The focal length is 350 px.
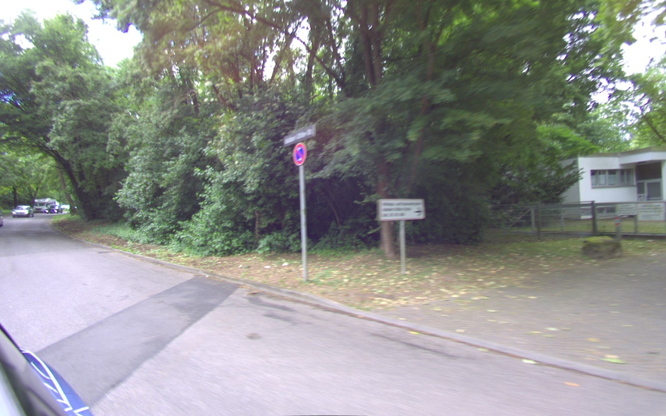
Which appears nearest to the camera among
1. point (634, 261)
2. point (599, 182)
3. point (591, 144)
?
point (634, 261)

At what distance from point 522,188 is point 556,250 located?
411 inches

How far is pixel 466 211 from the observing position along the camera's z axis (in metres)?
11.6

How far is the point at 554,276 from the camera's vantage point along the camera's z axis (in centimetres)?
711

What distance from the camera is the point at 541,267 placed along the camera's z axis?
7833 mm

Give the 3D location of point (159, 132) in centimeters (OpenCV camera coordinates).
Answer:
(-676, -291, 1390)

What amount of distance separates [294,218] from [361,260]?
2951 millimetres

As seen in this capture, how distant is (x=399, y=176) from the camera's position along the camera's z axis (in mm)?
8837

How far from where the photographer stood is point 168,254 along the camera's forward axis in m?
12.0

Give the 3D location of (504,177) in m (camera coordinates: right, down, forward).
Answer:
(5.29, -0.86, 10.39)

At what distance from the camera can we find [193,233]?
12.1m

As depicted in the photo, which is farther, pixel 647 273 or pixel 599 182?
pixel 599 182

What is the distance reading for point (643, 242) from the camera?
1086 centimetres

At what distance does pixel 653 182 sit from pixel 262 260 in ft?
87.2

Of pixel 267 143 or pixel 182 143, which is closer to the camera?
pixel 267 143

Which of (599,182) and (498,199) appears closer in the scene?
(498,199)

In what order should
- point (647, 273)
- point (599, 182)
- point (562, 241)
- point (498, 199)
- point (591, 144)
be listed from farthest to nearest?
point (599, 182)
point (498, 199)
point (591, 144)
point (562, 241)
point (647, 273)

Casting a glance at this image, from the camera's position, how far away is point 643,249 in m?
10.1

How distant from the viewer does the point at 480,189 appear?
36.7 ft

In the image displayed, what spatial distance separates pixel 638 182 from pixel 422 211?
82.3 feet

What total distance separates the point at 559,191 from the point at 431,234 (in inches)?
561

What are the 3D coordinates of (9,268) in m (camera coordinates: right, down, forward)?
(-9.17, 1.72, 9.99)

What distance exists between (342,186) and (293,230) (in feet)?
8.76
